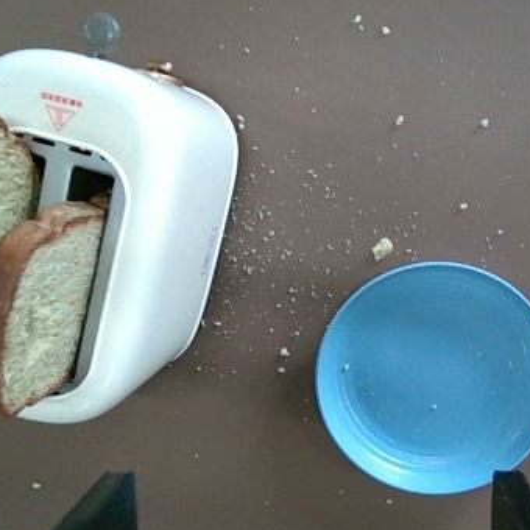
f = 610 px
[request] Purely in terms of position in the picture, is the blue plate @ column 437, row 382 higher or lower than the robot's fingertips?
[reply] higher
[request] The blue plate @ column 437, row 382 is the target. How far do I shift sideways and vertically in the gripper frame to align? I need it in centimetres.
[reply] right by 7.9 cm, then down by 7.4 cm
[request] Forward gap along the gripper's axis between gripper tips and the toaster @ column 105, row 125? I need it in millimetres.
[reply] 181 mm
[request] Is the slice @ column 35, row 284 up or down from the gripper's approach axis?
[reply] up
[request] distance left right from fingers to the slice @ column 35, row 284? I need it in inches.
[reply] left by 5.7 in
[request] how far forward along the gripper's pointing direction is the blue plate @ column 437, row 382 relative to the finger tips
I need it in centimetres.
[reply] 33.9 cm
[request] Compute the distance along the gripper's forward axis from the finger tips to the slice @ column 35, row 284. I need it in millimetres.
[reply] 130 mm
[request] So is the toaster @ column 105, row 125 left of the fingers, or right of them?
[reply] left
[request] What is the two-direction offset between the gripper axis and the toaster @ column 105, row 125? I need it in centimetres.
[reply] left by 12.9 cm, then up by 12.0 cm
